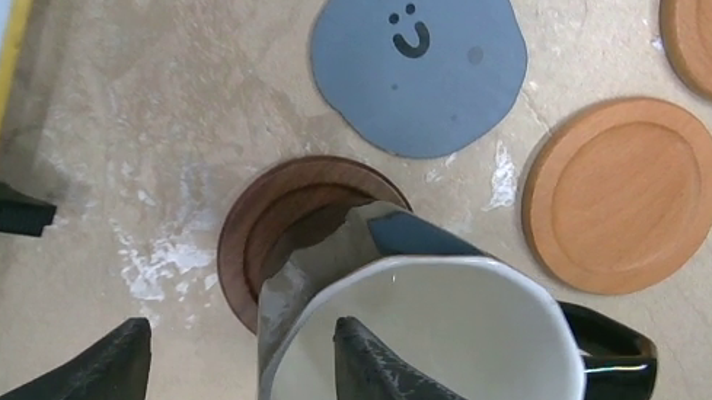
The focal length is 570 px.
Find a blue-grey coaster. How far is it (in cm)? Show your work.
Pixel: (420, 58)
Opposite edges: (328, 100), (512, 8)
Span in pixels = √((512 - 328)² + (100 - 8)²) = 206 px
Physical span ≈ 8.4 cm
Depth = focal length × physical span / span in pixels = 570 × 8.4 / 206 = 23.2 cm
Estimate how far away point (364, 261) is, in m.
0.14
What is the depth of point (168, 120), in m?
0.24
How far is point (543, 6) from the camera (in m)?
0.23
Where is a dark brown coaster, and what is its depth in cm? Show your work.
Pixel: (300, 200)
Opposite edges: (220, 283), (367, 167)
Span in pixels = √((367 - 220)² + (283 - 167)²) = 187 px
Physical span ≈ 8.1 cm
Depth = focal length × physical span / span in pixels = 570 × 8.1 / 187 = 24.7 cm
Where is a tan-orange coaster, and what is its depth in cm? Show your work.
Pixel: (623, 188)
Opposite edges: (549, 269), (698, 120)
Span in pixels = √((698 - 549)² + (269 - 120)²) = 211 px
Physical span ≈ 9.0 cm
Depth = focal length × physical span / span in pixels = 570 × 9.0 / 211 = 24.3 cm
